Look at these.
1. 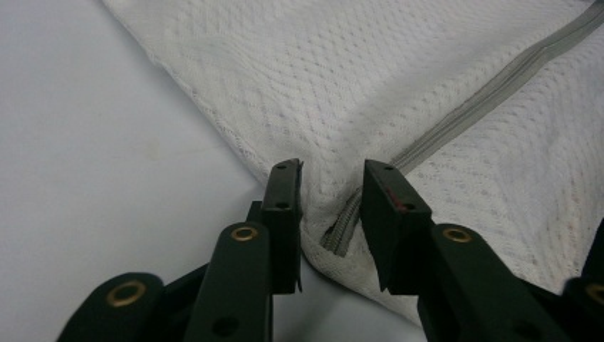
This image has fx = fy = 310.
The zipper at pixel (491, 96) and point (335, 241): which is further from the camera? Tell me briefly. The farther one is the zipper at pixel (491, 96).
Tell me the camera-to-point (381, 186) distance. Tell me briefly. It's 3.3 inches away.
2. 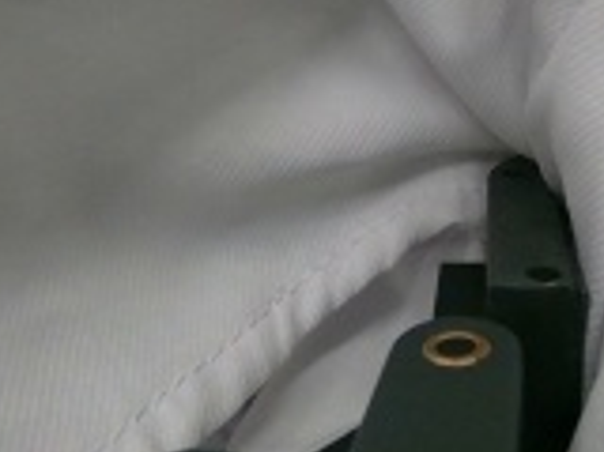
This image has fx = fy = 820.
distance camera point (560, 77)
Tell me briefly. 3.4 inches from the camera.
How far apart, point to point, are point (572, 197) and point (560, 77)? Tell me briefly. Looks like 0.5 inches.
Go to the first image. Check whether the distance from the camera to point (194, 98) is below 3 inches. No
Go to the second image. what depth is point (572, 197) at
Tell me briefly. About 3.4 inches.
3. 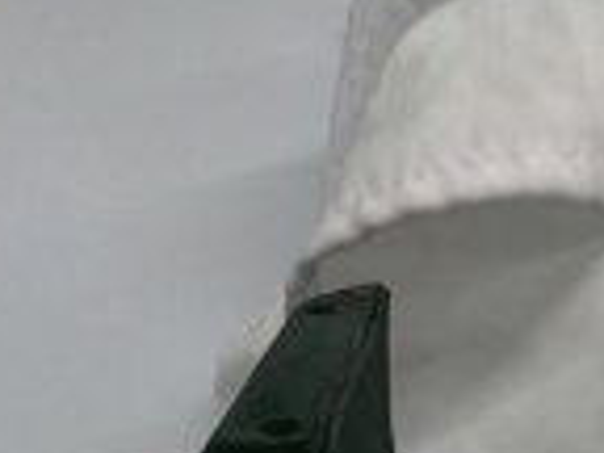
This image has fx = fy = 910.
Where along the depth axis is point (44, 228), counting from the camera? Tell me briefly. I'd estimate 11.1 inches.
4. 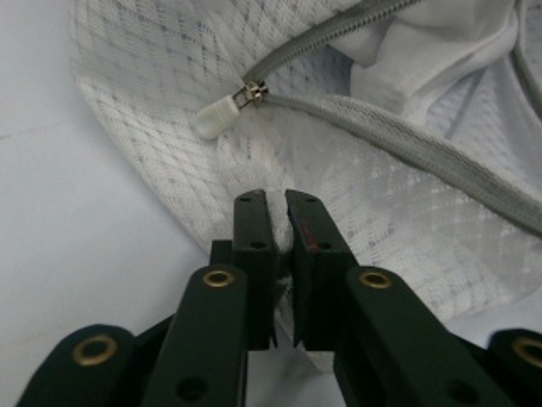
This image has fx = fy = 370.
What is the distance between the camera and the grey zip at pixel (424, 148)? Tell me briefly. That's 4.6 inches.
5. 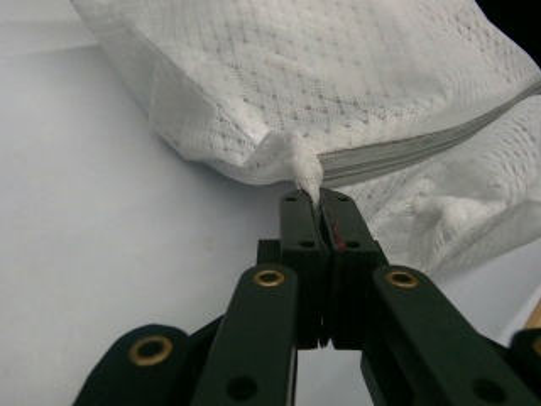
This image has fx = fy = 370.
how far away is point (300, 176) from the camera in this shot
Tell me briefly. Roughly 4.5 inches from the viewpoint.
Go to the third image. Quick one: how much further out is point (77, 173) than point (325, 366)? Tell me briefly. About 8.8 inches.
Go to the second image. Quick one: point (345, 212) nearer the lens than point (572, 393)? No
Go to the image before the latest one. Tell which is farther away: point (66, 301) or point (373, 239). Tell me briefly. Point (373, 239) lies farther out.
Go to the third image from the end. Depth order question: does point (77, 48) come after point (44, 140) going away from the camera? Yes
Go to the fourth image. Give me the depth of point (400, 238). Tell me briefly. Looks like 4.8 inches.
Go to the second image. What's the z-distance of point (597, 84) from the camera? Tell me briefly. It's 3.3 inches away.
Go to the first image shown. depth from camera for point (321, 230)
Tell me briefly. I'd say 4.1 inches.
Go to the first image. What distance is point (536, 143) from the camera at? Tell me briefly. The depth is 6.2 inches.
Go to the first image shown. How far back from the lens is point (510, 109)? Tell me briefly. 6.5 inches or so.
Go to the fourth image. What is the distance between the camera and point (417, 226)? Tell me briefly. About 4.9 inches from the camera.
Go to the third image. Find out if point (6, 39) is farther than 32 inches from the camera No
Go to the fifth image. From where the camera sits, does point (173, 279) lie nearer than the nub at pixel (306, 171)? No
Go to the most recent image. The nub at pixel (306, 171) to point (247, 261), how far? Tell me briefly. Around 2.9 inches, point to point.
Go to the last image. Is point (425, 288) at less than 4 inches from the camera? Yes
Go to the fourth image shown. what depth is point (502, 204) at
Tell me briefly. About 4.6 inches.
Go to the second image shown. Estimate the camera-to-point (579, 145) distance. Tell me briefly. Depth: 3.4 inches.
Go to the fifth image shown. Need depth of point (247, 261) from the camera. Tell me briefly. Roughly 6.8 inches.
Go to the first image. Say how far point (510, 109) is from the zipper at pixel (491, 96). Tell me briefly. roughly 0.5 inches
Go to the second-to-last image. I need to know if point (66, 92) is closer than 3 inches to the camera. No
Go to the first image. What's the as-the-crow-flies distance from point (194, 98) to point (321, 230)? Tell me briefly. Approximately 2.7 inches.
